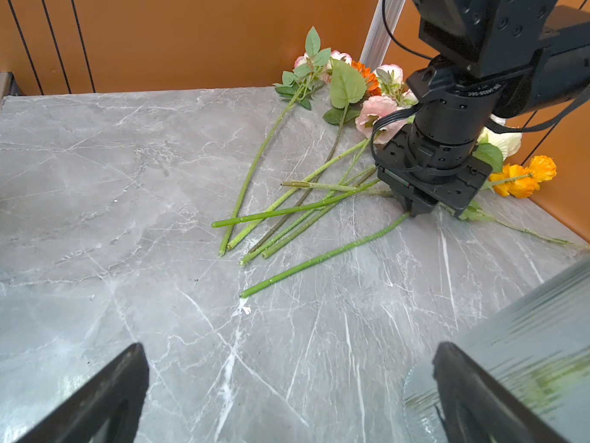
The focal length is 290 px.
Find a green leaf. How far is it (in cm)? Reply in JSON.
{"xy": [348, 87], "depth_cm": 55.3}
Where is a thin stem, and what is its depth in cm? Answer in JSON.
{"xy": [330, 254], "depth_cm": 31.0}
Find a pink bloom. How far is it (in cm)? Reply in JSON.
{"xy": [379, 105], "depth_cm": 43.8}
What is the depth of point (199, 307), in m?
0.250
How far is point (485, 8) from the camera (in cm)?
17.0
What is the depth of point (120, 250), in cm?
27.2
